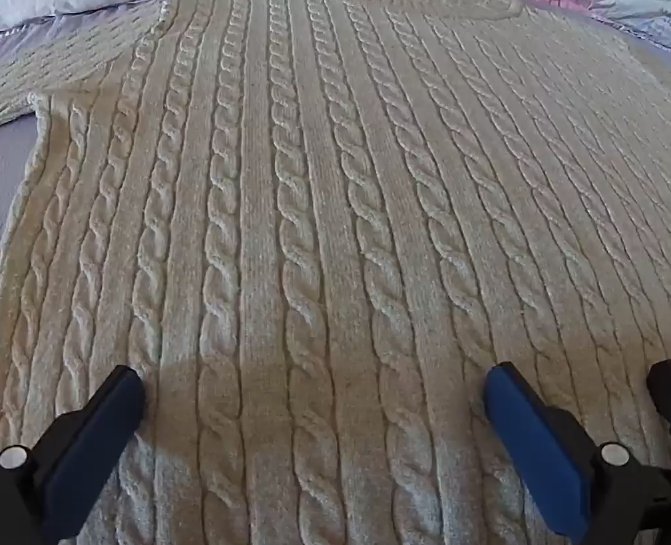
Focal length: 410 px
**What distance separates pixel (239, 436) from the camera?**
10.6 cm

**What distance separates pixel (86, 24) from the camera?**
27.4 cm

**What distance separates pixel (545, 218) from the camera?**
15.4 cm

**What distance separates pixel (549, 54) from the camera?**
25.0 cm

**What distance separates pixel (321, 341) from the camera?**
12.3 cm

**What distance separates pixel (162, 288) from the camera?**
13.0 cm

